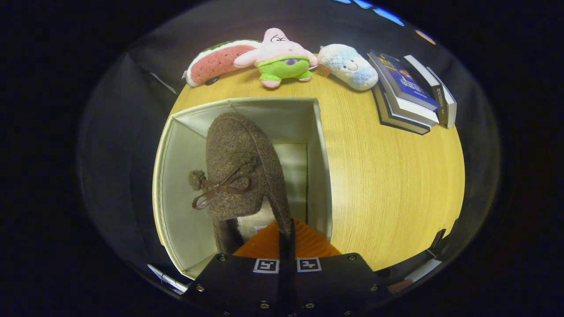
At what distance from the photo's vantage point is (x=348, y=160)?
0.934 feet

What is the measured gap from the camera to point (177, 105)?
365 mm

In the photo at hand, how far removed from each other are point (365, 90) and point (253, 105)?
36.1cm

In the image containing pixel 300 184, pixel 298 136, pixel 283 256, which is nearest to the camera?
pixel 283 256

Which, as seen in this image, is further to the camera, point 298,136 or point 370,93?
point 370,93

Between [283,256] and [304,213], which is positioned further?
[304,213]

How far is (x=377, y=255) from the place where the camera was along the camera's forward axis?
0.759 feet

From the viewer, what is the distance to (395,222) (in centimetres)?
24.6

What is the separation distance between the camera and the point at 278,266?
6.1cm

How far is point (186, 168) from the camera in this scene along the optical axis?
6.81 inches

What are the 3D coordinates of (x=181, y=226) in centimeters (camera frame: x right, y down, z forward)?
(-14.4, 9.9, 14.1)

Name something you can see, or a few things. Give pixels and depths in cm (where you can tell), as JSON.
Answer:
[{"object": "wooden table", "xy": [392, 176], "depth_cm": 26.9}, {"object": "open storage box", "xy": [319, 176]}, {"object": "brown fuzzy shoe", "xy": [240, 165]}]

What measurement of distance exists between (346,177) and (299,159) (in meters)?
0.107

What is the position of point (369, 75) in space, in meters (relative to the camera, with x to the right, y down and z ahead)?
(0.205, -0.250, 0.245)

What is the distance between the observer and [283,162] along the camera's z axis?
11.16 inches

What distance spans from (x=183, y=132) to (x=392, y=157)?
1.368ft

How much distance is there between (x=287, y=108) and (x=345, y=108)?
235 mm

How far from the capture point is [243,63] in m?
0.259
